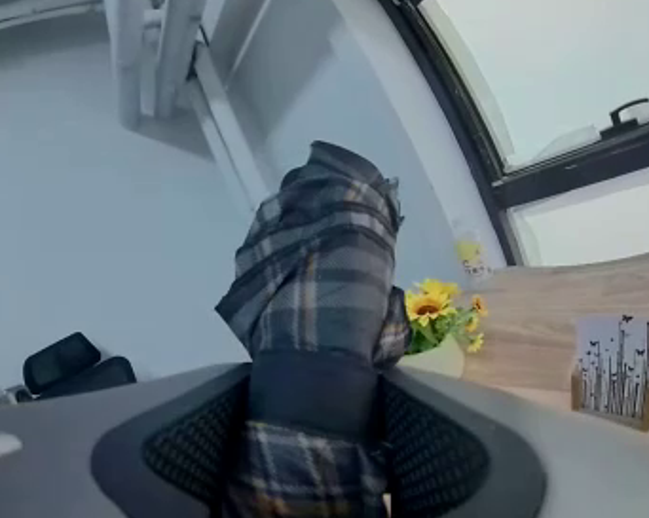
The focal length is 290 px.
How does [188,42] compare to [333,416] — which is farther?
[188,42]

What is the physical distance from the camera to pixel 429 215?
0.785m

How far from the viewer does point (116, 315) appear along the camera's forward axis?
3.971ft

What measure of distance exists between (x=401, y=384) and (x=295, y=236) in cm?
6.5

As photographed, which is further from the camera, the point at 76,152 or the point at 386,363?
the point at 76,152

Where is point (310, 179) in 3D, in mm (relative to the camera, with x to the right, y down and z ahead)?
(-6, -34, 119)

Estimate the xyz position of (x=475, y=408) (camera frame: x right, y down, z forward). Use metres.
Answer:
(0.042, 0.043, 0.072)

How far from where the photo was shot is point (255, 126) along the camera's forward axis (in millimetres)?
1316

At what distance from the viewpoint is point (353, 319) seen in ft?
0.325

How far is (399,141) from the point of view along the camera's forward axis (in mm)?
746

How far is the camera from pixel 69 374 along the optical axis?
3.075ft

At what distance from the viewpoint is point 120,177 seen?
1285 mm

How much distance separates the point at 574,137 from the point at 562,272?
453 millimetres

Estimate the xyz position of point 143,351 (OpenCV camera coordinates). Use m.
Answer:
(-0.887, 0.480, 1.256)

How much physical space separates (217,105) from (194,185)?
1.875 ft

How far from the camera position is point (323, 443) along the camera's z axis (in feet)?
0.276

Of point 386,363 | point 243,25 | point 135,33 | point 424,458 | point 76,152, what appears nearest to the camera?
point 424,458

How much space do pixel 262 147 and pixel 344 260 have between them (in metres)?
1.400

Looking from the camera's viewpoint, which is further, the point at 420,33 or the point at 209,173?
the point at 209,173

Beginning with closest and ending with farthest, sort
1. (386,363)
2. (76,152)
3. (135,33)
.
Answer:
(386,363) < (135,33) < (76,152)

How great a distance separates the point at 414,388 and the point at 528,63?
3.348 feet

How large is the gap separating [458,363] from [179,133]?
175.3cm

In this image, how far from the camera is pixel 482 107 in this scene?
2.684ft
